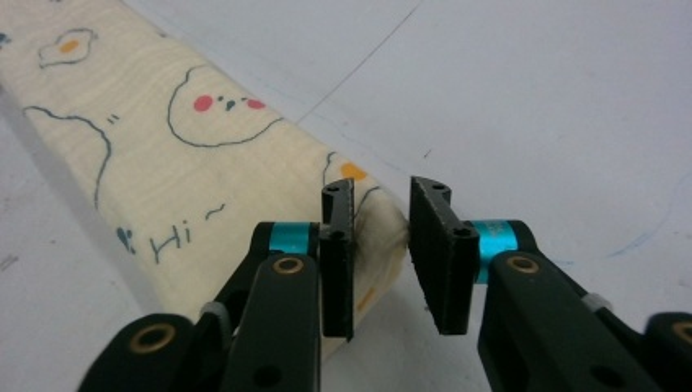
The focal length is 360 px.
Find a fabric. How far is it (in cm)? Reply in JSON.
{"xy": [193, 165], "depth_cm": 13.1}
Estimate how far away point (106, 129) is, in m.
0.146
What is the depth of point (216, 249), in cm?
10.5
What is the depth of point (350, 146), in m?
0.148
